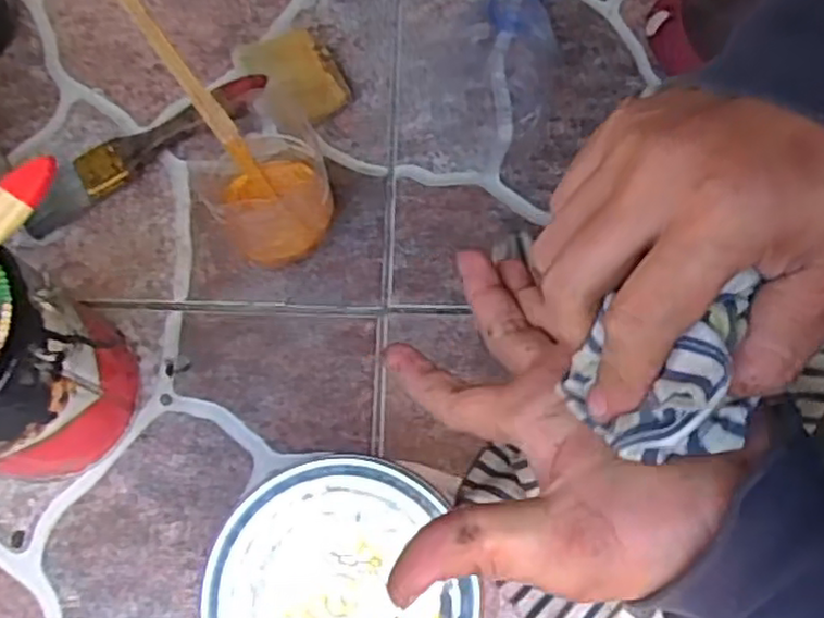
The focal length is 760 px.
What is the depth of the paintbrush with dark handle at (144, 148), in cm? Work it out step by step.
Edges: (26, 226), (265, 75)
True size ≈ 17.9 cm
Size in pixels = sqrt((265 - 26)^2 + (226 - 75)^2) = 283 px
Distance from the camera = focal length * true size / size in pixels = 760 * 17.9 / 283 = 48.1 cm
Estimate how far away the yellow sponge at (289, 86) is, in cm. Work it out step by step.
Edges: (251, 42), (321, 122)
True size ≈ 6.9 cm
Size in pixels = sqrt((321 - 251)^2 + (122 - 42)^2) = 106 px
Distance from the camera = focal length * true size / size in pixels = 760 * 6.9 / 106 = 49.5 cm
